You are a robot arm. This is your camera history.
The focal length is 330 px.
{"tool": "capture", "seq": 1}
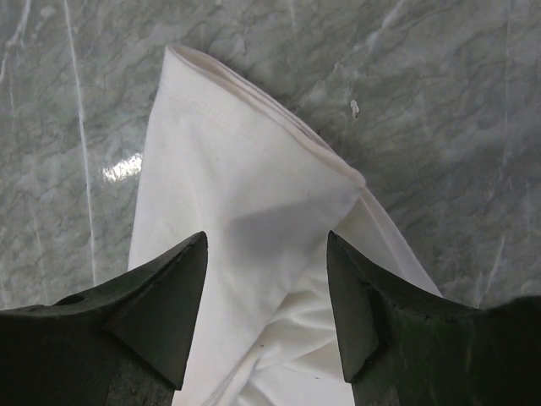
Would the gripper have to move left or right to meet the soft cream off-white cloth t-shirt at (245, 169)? left
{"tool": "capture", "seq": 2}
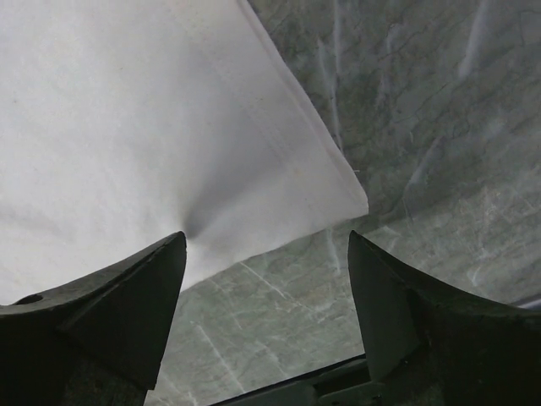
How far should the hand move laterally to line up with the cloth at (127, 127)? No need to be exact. left 5 centimeters
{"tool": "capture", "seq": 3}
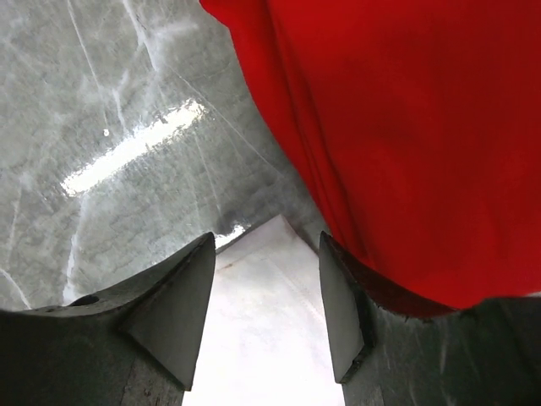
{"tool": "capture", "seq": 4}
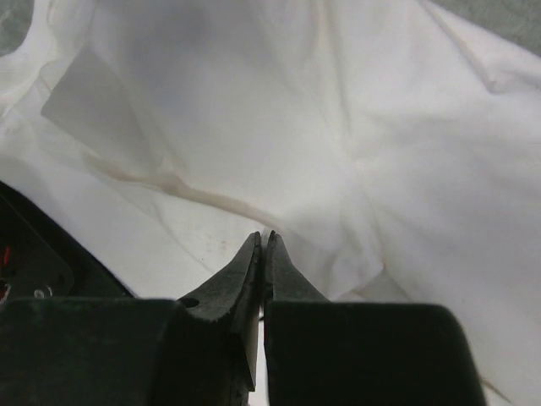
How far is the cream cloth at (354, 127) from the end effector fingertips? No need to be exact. approx. 7 centimeters
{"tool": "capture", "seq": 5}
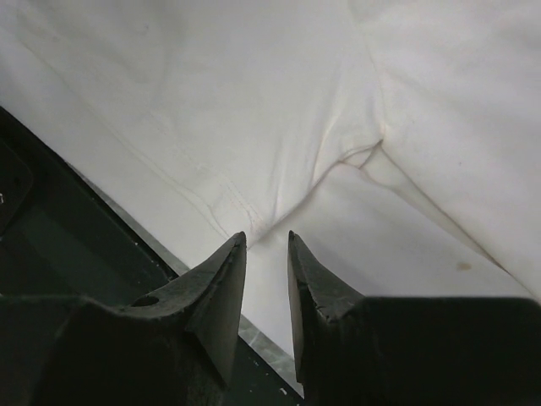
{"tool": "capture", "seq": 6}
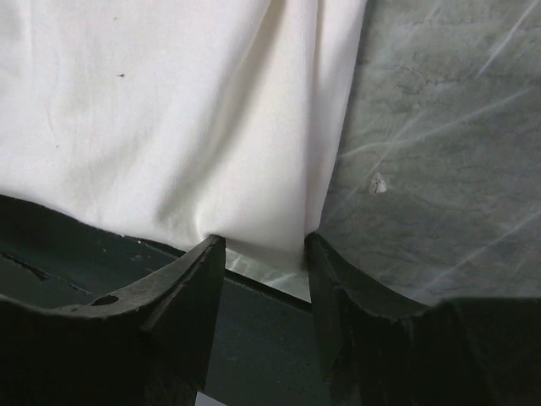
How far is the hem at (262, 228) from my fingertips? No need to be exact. approx. 1 centimeter
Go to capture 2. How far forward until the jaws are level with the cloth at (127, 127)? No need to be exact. approx. 2 centimeters
